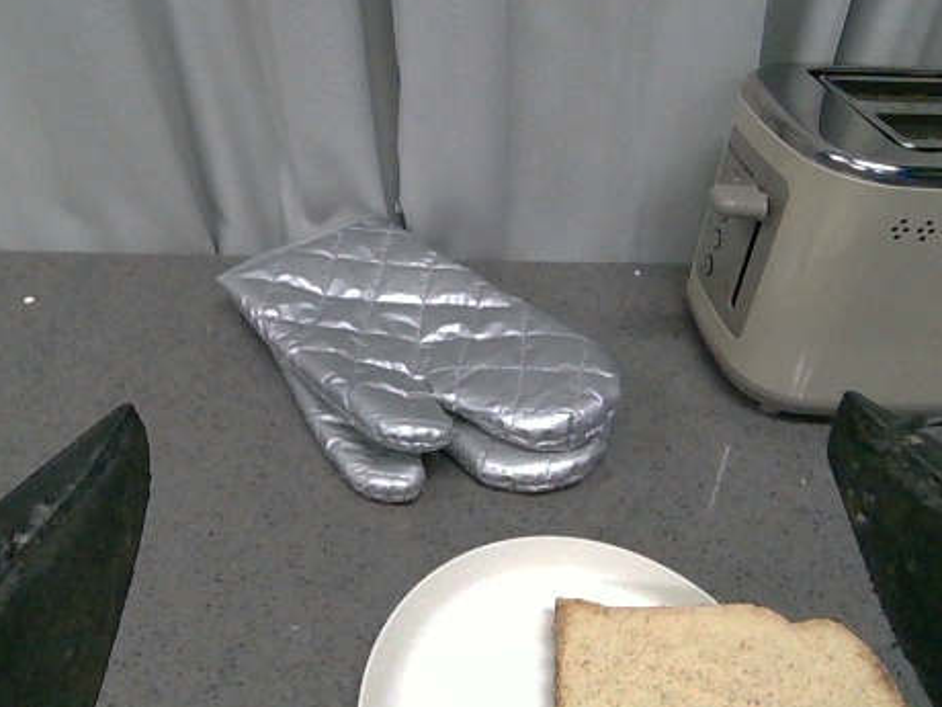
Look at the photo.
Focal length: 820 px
Question: Which way, left or right in the image, would the bread at (x=728, y=677) be shoved if the toaster at (x=879, y=251) were pushed straight into it?
Answer: Left.

Question: Relative to the bread at (x=728, y=677), which way, left or right in the camera view, is the gripper's sideways misalignment?
Answer: Left.

Question: Hit the toaster at (x=879, y=251) sideways toward the farthest side edge of the frame. Which way is that, left or right?
Answer: Left.

